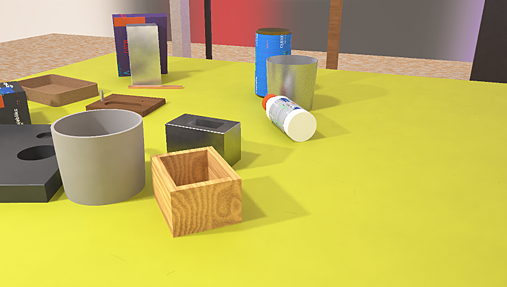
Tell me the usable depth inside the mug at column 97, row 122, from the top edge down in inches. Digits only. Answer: 3
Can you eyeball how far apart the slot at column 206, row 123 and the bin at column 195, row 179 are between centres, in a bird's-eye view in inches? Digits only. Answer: 5
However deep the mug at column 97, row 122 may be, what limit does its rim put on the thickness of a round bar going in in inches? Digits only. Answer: 3
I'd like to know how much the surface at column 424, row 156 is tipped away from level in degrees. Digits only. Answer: 0
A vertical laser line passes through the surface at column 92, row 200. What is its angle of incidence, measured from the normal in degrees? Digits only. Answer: 86
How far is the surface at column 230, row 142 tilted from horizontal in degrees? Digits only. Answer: 90
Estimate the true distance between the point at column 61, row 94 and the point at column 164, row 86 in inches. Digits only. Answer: 8
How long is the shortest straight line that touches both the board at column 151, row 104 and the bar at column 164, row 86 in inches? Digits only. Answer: 3
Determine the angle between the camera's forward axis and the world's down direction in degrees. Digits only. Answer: 68
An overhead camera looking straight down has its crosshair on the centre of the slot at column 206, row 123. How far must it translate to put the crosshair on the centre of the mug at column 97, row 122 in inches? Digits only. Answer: 5
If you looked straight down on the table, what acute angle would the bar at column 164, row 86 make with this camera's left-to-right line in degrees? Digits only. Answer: 1
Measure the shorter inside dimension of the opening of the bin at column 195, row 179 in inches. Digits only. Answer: 2
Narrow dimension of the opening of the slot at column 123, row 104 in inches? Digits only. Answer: 1
